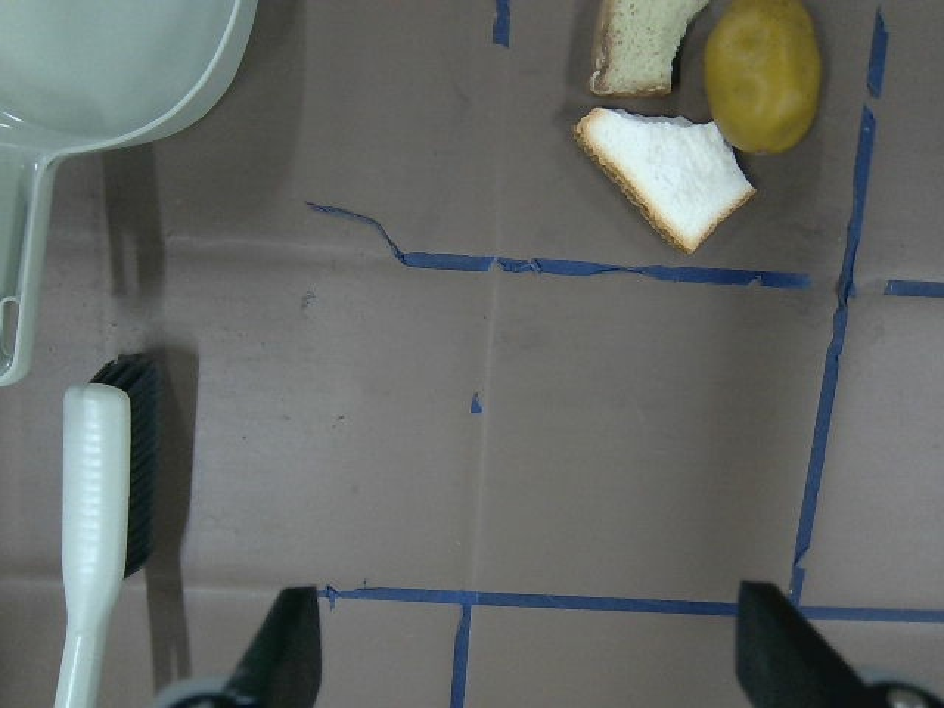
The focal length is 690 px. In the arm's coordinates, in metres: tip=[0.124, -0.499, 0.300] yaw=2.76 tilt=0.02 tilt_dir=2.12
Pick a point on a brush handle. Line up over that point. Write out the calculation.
Brush handle: at (96, 412)
Going straight down, the gripper lands at: (486, 383)
Gap right in the picture: about -0.232 m
Gap up in the picture: about -0.001 m
Picture right, in the arm's axes = (cos(yaw), sin(yaw)) = (cos(2.76), sin(2.76)) = (-0.928, 0.372)
Picture up, in the arm's axes = (-sin(yaw), cos(yaw)) = (-0.372, -0.928)
Move = gap right * picture right + gap up * picture up = -0.232 * (-0.928, 0.372) + (-0.001) * (-0.372, -0.928) = (0.216, -0.085) m
Goal = tip + move = (0.124, -0.499) + (0.216, -0.085) = (0.340, -0.584) m
Distance to move = sqrt(0.216^2 + (-0.085)^2) = 0.232 m
Already lined up (within 0.02 m)? 0.232 >= 0.02, so no
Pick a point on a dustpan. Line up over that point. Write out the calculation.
Dustpan: at (99, 74)
Going straight down, the gripper lands at: (486, 383)
Gap right in the picture: about -0.236 m
Gap up in the picture: about 0.204 m
Picture right, in the arm's axes = (cos(yaw), sin(yaw)) = (cos(2.76), sin(2.76)) = (-0.928, 0.372)
Picture up, in the arm's axes = (-sin(yaw), cos(yaw)) = (-0.372, -0.928)
Move = gap right * picture right + gap up * picture up = -0.236 * (-0.928, 0.372) + 0.204 * (-0.372, -0.928) = (0.143, -0.277) m
Goal = tip + move = (0.124, -0.499) + (0.143, -0.277) = (0.267, -0.776) m
Distance to move = sqrt(0.143^2 + (-0.277)^2) = 0.312 m
Already lined up (within 0.02 m)? 0.312 >= 0.02, so no
